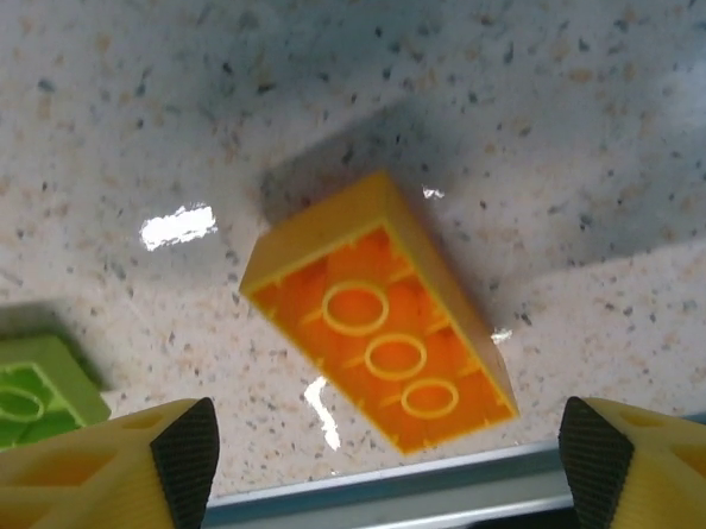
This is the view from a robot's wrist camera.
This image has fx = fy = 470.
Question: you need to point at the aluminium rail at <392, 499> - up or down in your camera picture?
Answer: The gripper should go down.

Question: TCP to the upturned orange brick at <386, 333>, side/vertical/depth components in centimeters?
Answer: Approximately 0.0 cm to the left, 1.5 cm up and 0.9 cm forward.

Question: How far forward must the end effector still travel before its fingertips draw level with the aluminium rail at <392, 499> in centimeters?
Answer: Roughly 5.9 cm.

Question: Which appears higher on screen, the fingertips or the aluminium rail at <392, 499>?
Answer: The fingertips are higher in the picture.

